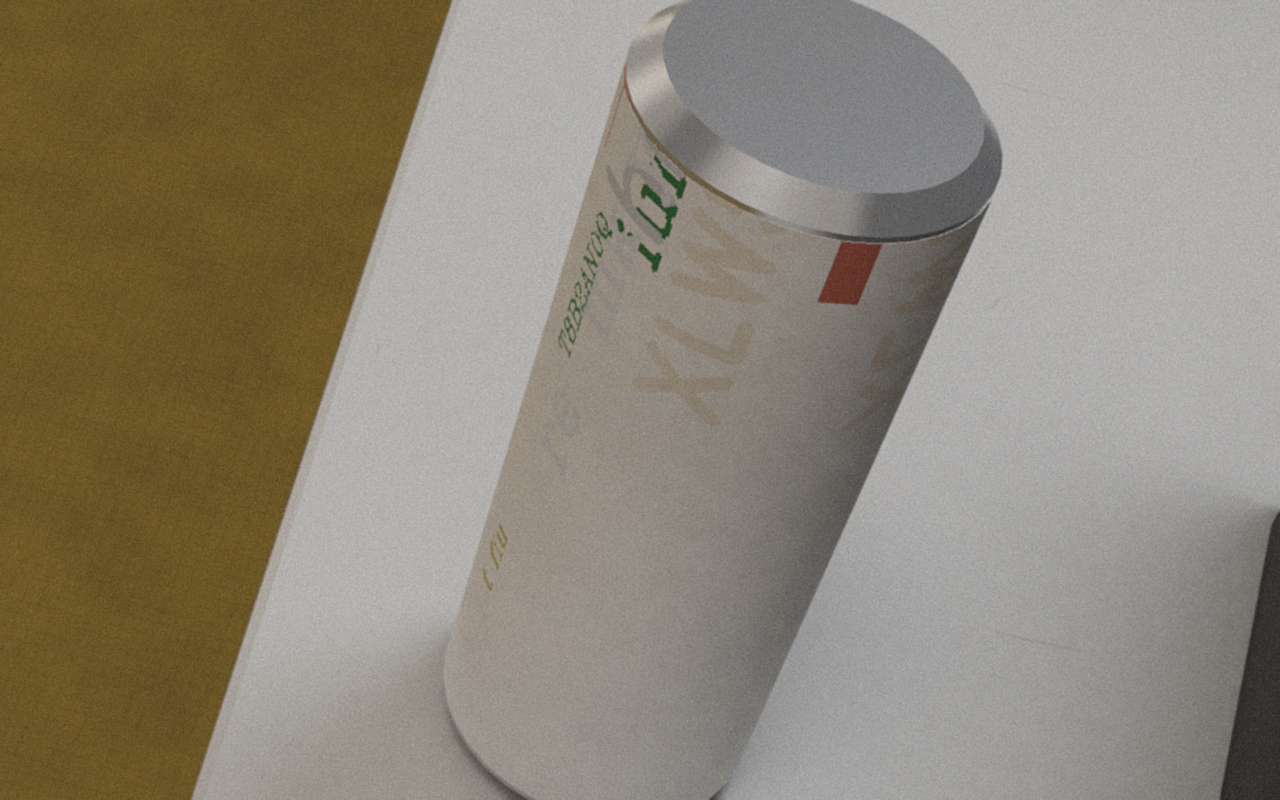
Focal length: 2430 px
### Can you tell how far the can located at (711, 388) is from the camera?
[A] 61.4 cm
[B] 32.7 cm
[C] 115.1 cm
B

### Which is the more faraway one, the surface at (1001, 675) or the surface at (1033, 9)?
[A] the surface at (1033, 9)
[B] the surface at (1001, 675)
A

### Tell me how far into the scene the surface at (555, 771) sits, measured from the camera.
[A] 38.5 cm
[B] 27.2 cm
A

